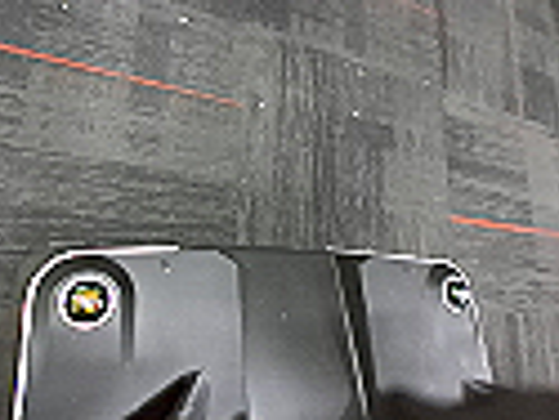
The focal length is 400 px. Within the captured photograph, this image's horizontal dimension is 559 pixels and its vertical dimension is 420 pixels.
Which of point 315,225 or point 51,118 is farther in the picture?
point 315,225

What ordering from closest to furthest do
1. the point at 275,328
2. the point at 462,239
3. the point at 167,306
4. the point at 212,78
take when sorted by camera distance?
the point at 167,306
the point at 275,328
the point at 212,78
the point at 462,239

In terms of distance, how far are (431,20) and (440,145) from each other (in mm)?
393

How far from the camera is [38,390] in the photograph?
36.0 cm

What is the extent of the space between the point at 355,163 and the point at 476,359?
1.660 ft

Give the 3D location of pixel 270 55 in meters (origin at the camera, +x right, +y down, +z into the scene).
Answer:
(-0.021, -0.350, 0.919)

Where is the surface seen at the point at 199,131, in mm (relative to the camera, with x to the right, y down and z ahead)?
(-161, -156, 799)

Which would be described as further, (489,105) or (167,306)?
(489,105)

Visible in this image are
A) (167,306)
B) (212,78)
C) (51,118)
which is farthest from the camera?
(212,78)

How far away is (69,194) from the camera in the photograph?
0.66 metres

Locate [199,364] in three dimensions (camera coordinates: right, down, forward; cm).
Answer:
(-9.0, 17.2, 43.7)

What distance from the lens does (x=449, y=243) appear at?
108.3 centimetres

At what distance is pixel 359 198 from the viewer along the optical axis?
0.97 metres

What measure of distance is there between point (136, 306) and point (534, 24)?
5.616 ft

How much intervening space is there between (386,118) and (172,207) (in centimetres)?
62.3

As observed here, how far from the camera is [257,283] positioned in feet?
1.80

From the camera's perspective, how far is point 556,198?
1.37 metres

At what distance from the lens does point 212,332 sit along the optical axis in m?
0.45

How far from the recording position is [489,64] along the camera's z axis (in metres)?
1.33

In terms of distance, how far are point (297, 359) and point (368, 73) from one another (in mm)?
794

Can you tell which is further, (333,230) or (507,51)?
(507,51)

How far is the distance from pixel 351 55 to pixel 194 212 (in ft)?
1.95

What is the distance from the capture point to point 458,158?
116.6cm
